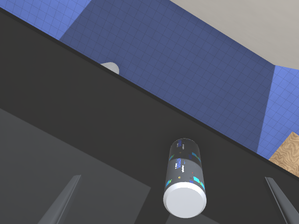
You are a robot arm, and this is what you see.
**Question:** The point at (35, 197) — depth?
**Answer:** About 462 millimetres.

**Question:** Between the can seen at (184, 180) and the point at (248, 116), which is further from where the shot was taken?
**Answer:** The point at (248, 116).

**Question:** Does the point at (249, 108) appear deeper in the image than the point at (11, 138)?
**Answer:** Yep.

